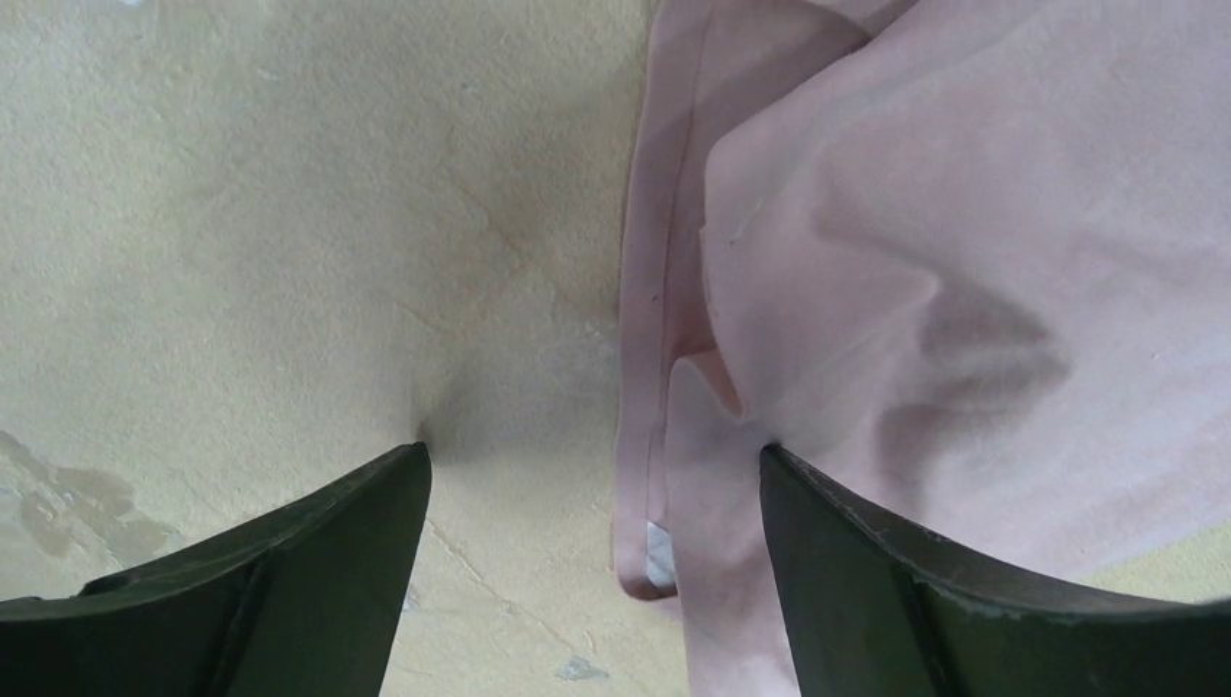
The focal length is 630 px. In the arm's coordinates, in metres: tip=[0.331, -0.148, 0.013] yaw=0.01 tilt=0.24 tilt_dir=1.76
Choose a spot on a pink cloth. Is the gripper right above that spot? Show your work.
Pink cloth: pixel (925, 301)
Spot straight below the gripper: (593, 446)
Error right in the image ≈ 0.065 m
Error up in the image ≈ 0.043 m
Image right, in the arm's axes = (cos(yaw), sin(yaw)) = (cos(0.01), sin(0.01)) = (1.000, 0.010)
Image up, in the arm's axes = (-sin(yaw), cos(yaw)) = (-0.010, 1.000)
Move = error right * image right + error up * image up = 0.065 * (1.000, 0.010) + 0.043 * (-0.010, 1.000) = (0.065, 0.044) m
Target = tip + move = (0.331, -0.148) + (0.065, 0.044) = (0.396, -0.104) m
Length of the move = sqrt(0.065^2 + 0.044^2) = 0.078 m
Lined up (within 0.02 m)? 0.078 >= 0.02, so no
